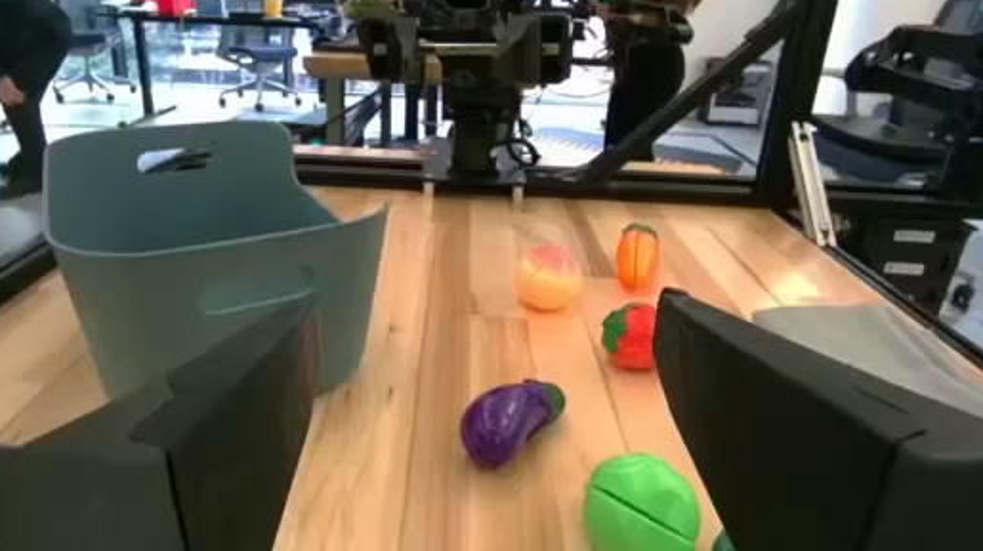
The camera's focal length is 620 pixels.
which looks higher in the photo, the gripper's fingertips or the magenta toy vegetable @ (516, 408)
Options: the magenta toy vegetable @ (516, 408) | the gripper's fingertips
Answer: the gripper's fingertips
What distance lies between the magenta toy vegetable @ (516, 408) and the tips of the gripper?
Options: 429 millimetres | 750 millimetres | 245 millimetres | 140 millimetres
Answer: 245 millimetres
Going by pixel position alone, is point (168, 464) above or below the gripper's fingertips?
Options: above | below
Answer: below
